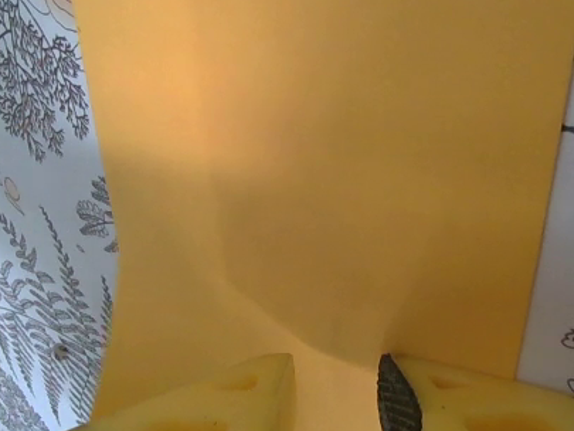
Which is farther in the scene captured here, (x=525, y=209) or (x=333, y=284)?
(x=333, y=284)

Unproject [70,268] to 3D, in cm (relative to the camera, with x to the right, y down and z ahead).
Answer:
(-6.1, 1.5, 16.4)

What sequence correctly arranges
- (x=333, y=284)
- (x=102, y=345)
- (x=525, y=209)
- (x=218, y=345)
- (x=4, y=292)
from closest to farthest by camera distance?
(x=525, y=209), (x=333, y=284), (x=218, y=345), (x=102, y=345), (x=4, y=292)

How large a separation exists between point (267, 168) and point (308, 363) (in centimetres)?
3.9

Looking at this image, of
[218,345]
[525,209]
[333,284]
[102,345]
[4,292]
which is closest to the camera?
[525,209]

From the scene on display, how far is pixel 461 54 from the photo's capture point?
6.2cm

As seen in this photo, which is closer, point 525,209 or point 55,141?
point 525,209

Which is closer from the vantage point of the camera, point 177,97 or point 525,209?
point 525,209

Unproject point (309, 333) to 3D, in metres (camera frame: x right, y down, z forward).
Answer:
(0.004, 0.021, 0.102)

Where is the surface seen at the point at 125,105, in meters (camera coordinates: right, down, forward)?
(-0.032, -0.022, 0.112)

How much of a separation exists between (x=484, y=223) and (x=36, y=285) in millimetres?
160

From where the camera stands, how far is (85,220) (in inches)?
5.72

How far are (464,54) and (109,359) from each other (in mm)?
143

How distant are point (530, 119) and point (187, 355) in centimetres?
10.2

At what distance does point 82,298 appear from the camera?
16.7cm

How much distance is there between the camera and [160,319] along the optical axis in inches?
5.45

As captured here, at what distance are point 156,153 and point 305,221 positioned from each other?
3.8cm

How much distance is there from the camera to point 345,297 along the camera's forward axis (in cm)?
9.2

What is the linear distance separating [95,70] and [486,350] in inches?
3.58

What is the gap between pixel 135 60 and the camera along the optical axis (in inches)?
4.09

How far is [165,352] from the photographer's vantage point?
0.144m

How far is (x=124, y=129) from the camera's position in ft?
0.381

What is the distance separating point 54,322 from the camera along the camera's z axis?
0.622 feet
